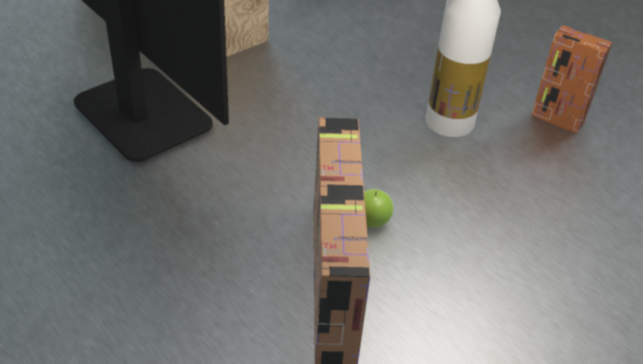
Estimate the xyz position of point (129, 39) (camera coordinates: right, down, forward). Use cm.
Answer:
(-30.4, -22.6, 126.1)

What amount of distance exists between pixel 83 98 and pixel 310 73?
0.419 meters

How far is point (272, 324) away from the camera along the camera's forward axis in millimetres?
1088

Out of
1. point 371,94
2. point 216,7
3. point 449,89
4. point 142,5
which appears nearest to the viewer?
point 216,7

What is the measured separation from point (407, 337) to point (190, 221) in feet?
1.242

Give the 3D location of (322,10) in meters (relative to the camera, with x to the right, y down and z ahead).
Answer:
(0.002, -0.363, 1.691)

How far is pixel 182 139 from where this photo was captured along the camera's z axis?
1348mm

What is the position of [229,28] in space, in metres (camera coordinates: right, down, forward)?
(-0.175, -0.291, 1.512)

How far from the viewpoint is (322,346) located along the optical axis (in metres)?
1.010

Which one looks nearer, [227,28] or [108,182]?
[108,182]

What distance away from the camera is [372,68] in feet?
5.068

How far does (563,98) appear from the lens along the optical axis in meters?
1.402

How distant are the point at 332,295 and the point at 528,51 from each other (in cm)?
88.1

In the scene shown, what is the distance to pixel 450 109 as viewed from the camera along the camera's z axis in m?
1.364

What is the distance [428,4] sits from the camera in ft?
5.687

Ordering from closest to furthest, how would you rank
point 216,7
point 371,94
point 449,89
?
point 216,7 < point 449,89 < point 371,94

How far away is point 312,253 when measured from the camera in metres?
1.186

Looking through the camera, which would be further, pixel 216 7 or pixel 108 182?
pixel 108 182

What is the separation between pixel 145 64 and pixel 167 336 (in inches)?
25.02

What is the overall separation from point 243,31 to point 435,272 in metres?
0.646

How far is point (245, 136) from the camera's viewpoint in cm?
137.6

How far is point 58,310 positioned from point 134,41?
44.4cm

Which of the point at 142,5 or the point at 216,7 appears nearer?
the point at 216,7
